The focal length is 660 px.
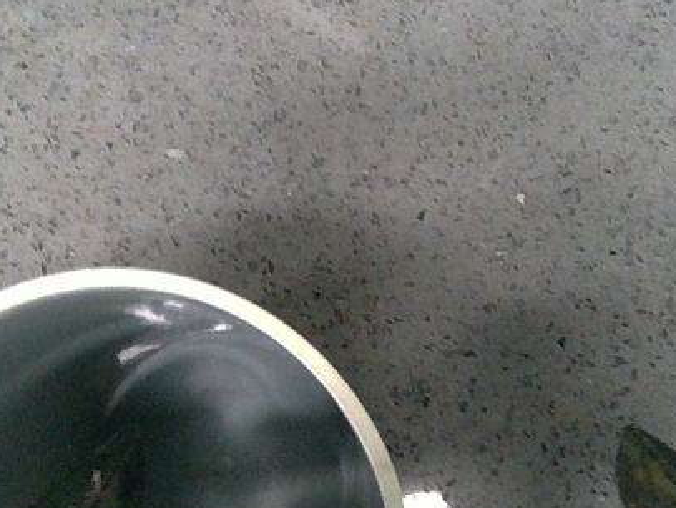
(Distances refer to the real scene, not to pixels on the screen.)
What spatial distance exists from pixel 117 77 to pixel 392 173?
0.085m

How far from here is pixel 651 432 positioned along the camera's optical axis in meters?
0.179

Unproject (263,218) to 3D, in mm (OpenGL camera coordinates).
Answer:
(-21, 10, -188)

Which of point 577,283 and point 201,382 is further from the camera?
point 577,283

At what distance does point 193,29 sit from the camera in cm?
19.7

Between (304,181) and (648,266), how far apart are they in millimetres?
99

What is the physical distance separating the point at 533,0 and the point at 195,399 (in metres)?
0.150

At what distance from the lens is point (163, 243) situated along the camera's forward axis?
0.186m

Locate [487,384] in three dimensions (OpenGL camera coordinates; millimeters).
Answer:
(41, -36, -181)

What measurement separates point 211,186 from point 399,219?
5.4 centimetres

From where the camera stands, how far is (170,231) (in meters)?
0.186

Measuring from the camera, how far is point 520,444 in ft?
0.584

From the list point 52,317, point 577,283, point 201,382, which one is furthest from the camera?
point 577,283

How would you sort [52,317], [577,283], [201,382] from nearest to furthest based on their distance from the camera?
[52,317] < [201,382] < [577,283]

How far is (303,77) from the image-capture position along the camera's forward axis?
0.640 ft

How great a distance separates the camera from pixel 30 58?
0.195 metres

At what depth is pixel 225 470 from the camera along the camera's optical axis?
0.546ft

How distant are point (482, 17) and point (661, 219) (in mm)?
78

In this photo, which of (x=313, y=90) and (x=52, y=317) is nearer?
(x=52, y=317)

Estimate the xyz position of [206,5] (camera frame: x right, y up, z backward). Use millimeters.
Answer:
(-39, 73, -198)

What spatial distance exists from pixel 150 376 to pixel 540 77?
0.450ft

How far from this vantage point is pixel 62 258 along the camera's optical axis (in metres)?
0.185
